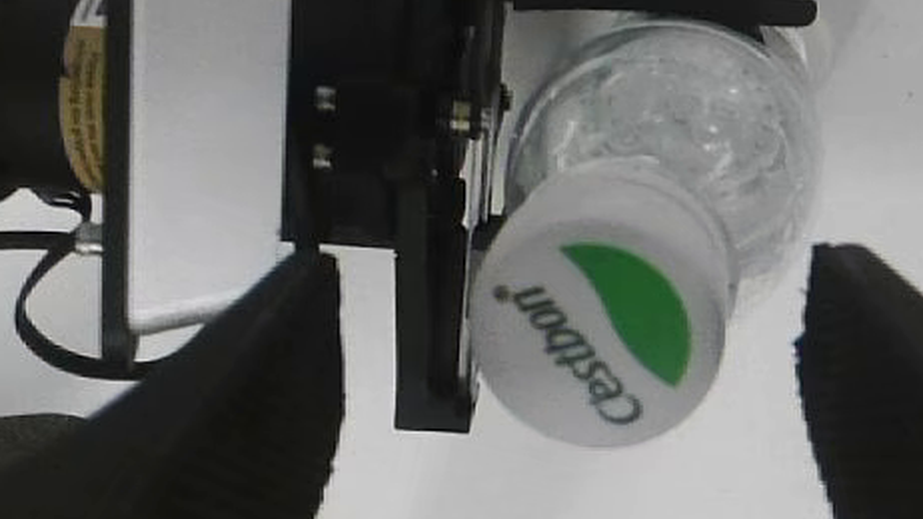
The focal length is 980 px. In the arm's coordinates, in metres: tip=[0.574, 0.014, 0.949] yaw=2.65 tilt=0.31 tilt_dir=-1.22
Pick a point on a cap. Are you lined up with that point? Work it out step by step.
Cap: at (606, 306)
Going straight down, the gripper lands at: (574, 322)
Offset right in the image ≈ 0.006 m
Offset up in the image ≈ 0.008 m
Image right, in the arm's axes = (cos(yaw), sin(yaw)) = (cos(2.65), sin(2.65)) = (-0.882, 0.472)
Image up, in the arm's axes = (-sin(yaw), cos(yaw)) = (-0.472, -0.882)
Move = offset right × image right + offset up × image up = 0.006 × (-0.882, 0.472) + 0.008 × (-0.472, -0.882) = (-0.009, -0.004) m
Target = tip + move = (0.574, 0.014) + (-0.009, -0.004) = (0.565, 0.010) m
Distance to move = √((-0.009)² + (-0.004)²) = 0.010 m
Lined up (within 0.02 m)? 0.010 < 0.02, so yes
